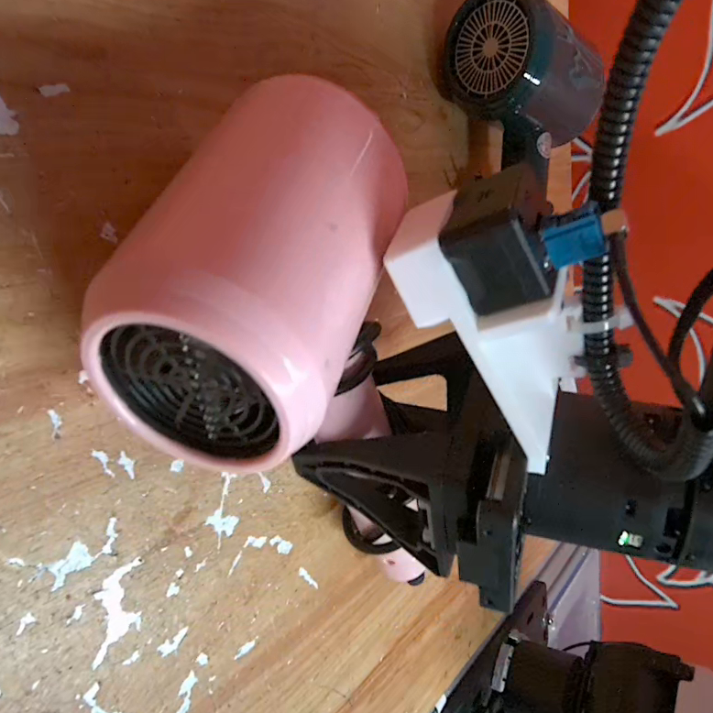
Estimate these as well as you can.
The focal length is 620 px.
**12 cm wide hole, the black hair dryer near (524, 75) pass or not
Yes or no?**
yes

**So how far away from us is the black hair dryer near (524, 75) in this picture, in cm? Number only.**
33.0

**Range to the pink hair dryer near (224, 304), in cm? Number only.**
14.0

